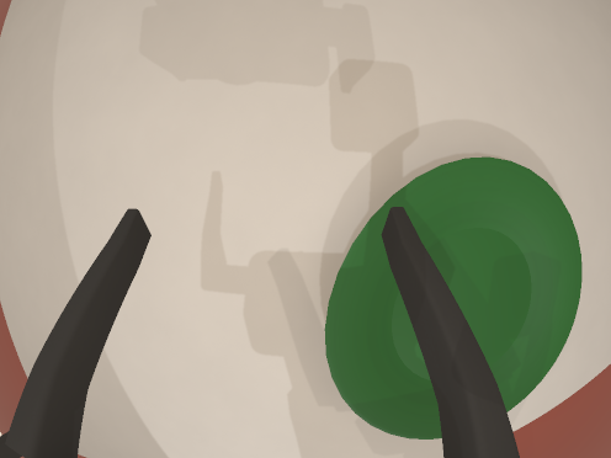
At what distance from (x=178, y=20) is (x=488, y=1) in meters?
0.26

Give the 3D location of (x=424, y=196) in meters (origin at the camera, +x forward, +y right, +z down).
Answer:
(0.147, 0.065, -0.017)

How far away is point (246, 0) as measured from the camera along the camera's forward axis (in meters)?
0.16

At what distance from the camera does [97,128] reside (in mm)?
177

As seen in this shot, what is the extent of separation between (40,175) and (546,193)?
410 millimetres

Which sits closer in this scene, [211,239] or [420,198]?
[420,198]

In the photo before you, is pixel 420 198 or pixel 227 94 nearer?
pixel 420 198

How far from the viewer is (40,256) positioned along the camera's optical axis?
19.1 centimetres

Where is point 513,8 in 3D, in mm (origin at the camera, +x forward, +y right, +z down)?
(145, 183, -177)

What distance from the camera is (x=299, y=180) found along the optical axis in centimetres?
16.8

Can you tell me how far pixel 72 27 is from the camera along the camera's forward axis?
0.17m

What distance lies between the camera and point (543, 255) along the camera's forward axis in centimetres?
15.0

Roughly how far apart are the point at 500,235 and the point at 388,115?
107mm

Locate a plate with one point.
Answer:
[489, 273]

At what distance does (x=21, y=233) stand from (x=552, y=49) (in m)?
0.53

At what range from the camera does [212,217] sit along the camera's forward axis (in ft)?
0.57

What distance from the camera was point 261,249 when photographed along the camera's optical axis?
0.567 ft
